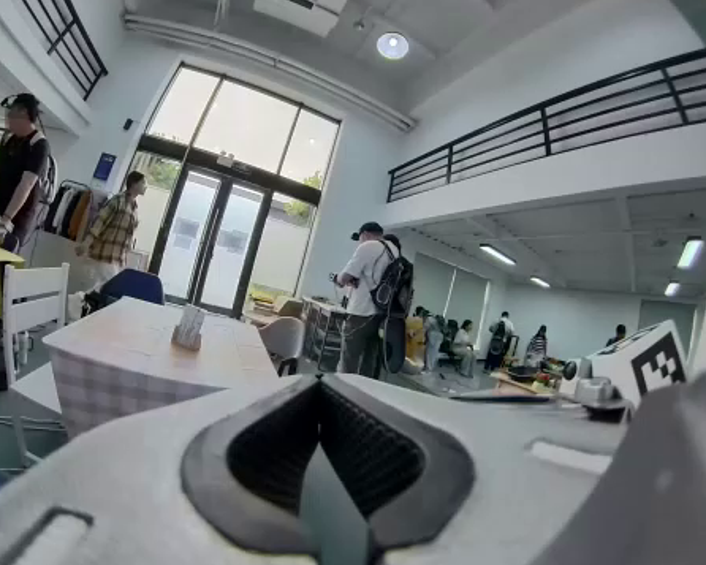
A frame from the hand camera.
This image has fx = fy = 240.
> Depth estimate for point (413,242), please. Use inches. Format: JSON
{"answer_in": 206.1}
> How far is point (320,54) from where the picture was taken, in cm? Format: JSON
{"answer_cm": 351.6}
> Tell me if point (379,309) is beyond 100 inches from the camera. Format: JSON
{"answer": false}
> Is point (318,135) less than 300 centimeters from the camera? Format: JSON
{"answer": false}
